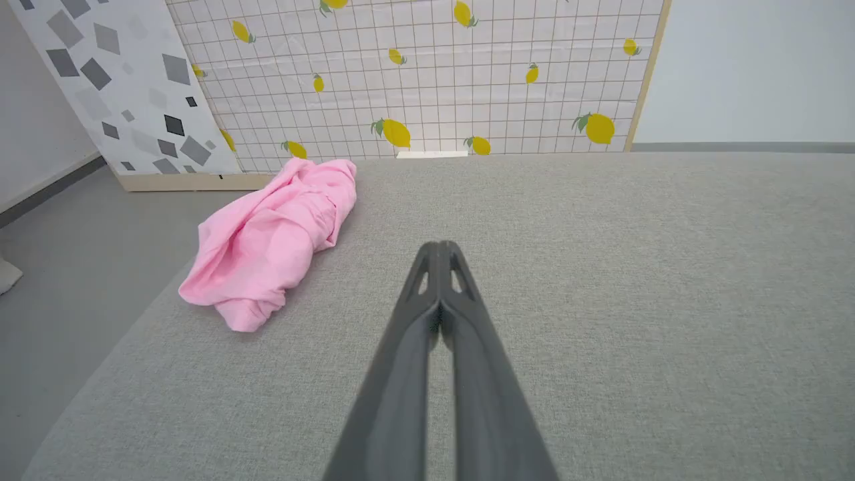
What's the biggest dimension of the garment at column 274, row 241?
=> around 20.4 cm
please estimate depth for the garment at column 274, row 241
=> around 27.7 cm
